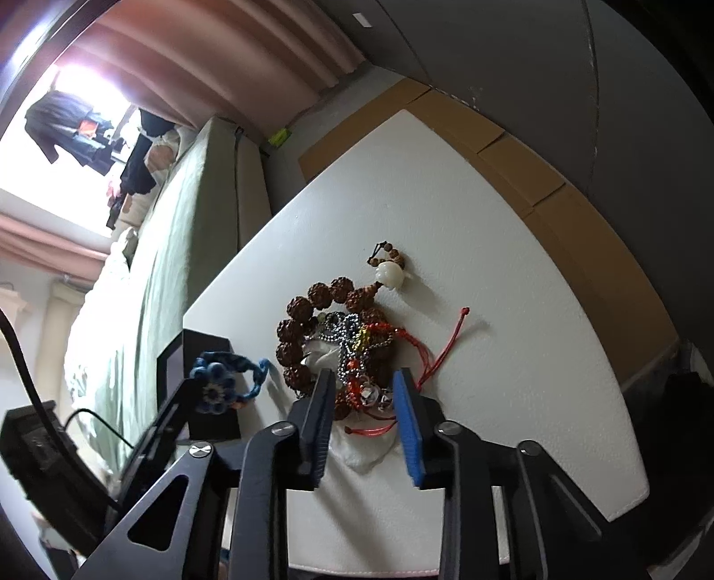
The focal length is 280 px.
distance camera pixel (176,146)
108.5 cm.
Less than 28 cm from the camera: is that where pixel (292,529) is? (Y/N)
Y.
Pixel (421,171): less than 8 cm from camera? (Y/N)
N.
